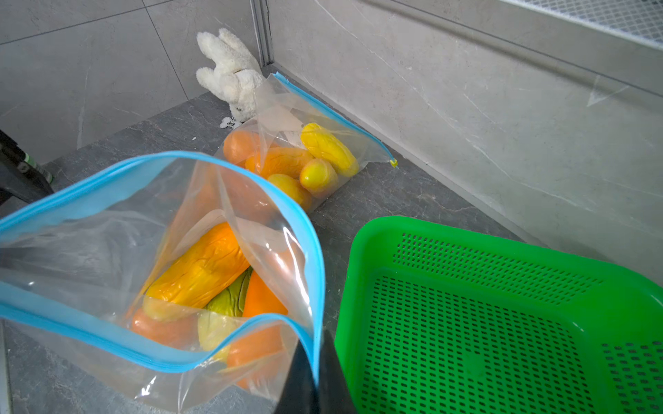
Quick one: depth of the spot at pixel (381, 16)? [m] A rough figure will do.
Close to 0.43 m.
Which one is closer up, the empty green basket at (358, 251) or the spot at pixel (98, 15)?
It's the empty green basket at (358, 251).
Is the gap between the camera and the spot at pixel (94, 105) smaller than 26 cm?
no
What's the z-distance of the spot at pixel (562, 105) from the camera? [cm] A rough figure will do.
Roughly 31 cm from the viewpoint.
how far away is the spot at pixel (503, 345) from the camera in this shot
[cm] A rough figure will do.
Somewhere near 31 cm.
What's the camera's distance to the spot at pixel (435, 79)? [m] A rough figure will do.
Maybe 0.41 m.
